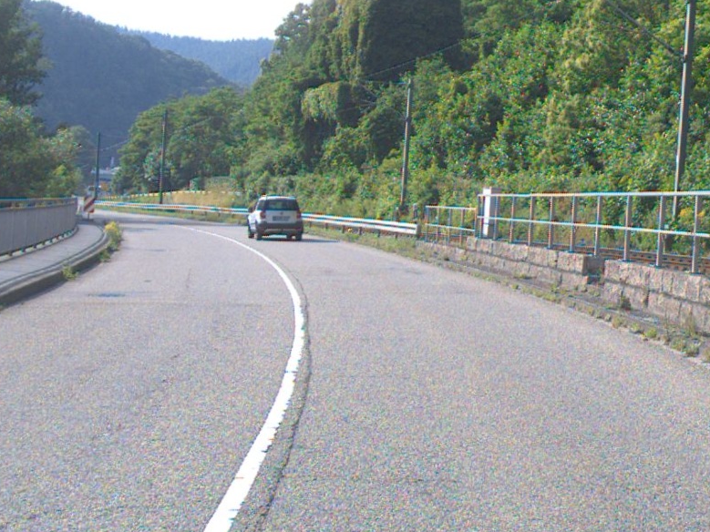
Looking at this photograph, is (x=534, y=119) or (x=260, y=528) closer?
(x=260, y=528)

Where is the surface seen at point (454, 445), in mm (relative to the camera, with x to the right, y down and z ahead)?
(660, 1134, 9814)

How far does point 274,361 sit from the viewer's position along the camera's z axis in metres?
15.1

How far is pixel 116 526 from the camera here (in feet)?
24.5

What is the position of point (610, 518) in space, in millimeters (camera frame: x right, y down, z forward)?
(1283, 1219, 7370)

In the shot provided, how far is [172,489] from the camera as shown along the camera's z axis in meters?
8.35

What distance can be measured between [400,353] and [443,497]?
7771 millimetres

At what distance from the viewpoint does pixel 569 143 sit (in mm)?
63014

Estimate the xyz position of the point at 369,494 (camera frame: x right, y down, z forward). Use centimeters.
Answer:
(8, 119, 812)

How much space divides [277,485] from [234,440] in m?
1.77

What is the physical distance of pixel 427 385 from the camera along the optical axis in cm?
1306

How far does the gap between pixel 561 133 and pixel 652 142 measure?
14.9m

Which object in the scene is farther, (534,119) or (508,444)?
(534,119)

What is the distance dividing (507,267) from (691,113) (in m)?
22.3

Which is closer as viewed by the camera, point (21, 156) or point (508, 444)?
point (508, 444)

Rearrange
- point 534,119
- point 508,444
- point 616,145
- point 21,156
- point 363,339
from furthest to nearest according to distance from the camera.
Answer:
point 21,156
point 534,119
point 616,145
point 363,339
point 508,444

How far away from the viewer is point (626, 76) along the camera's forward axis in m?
59.7

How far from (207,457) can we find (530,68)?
62.8 metres

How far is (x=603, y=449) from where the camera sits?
954cm

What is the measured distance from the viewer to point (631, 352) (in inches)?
621

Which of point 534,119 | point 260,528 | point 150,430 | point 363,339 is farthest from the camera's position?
point 534,119

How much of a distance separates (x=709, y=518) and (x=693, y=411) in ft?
13.1

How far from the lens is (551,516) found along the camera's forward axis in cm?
750
